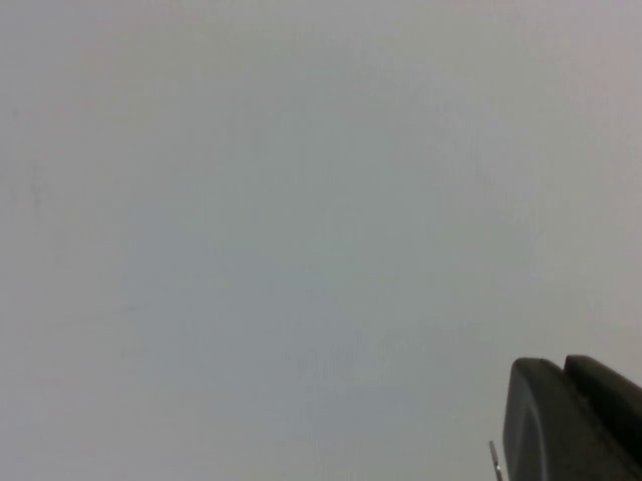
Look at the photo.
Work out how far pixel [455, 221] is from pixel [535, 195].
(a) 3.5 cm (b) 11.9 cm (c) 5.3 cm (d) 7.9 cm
(c)
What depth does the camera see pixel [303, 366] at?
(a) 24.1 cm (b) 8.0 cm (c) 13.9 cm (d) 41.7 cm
(d)
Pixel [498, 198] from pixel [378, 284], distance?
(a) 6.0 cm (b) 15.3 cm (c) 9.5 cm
(c)
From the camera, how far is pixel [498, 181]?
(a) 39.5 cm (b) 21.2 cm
(a)
